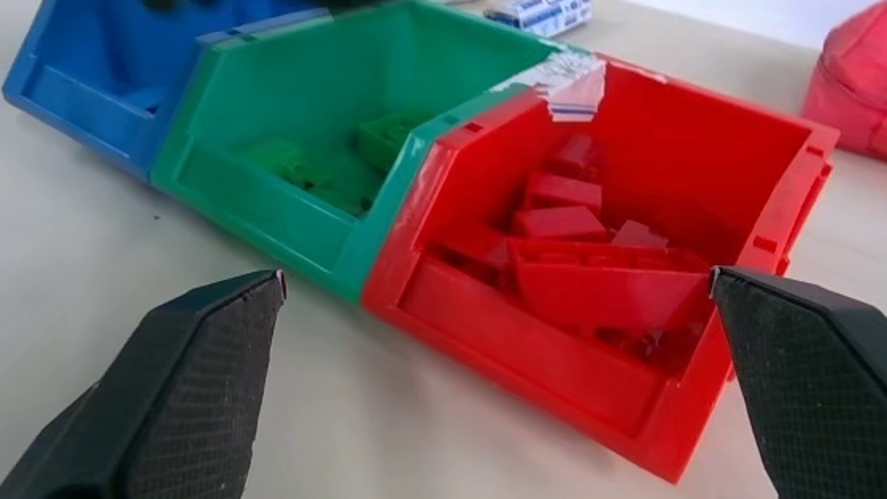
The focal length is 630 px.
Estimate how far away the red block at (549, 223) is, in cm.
24.9
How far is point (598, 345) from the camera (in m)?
0.20
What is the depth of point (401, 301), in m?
0.22
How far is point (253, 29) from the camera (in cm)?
27.8
